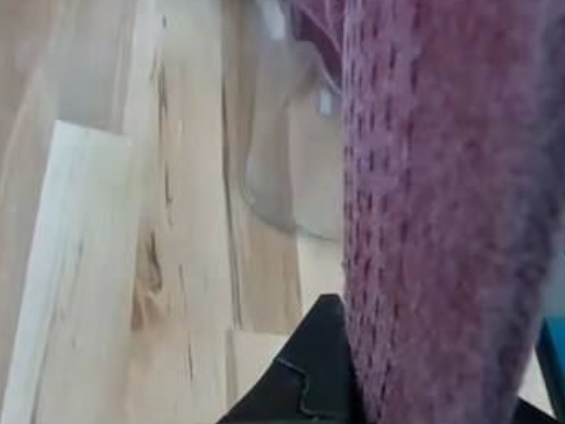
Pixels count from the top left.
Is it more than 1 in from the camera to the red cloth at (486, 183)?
yes
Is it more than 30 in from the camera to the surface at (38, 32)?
no
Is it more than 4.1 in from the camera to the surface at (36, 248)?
yes
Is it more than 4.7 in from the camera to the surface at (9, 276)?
yes
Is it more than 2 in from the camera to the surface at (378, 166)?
yes
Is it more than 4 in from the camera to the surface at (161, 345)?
yes
